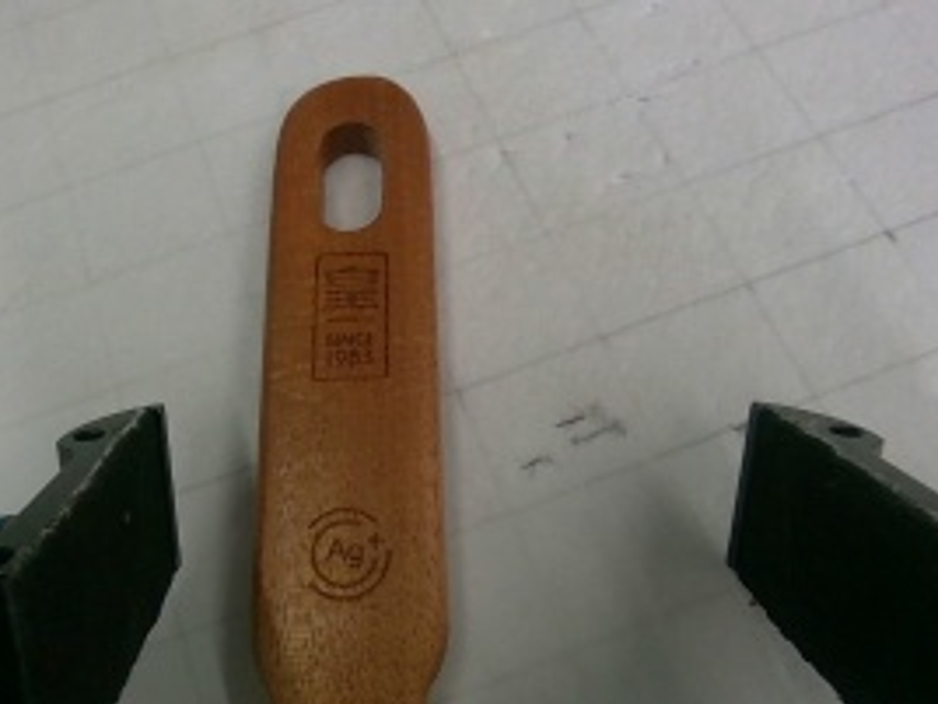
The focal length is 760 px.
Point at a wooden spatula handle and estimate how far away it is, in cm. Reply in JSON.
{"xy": [351, 569], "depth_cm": 9.6}
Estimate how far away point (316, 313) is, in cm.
10.8
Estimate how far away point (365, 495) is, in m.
0.098
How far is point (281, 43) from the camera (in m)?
0.136
